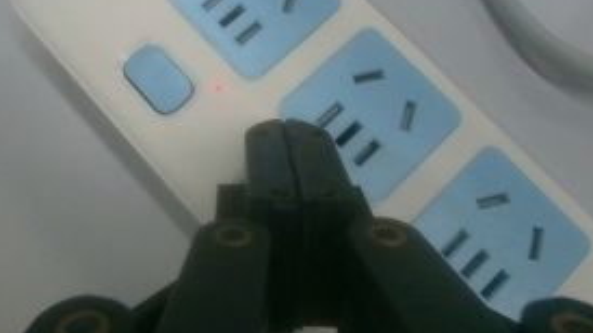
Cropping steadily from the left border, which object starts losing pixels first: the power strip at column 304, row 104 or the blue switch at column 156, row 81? The blue switch.
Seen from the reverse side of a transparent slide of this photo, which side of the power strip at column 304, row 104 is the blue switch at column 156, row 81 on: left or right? Right.
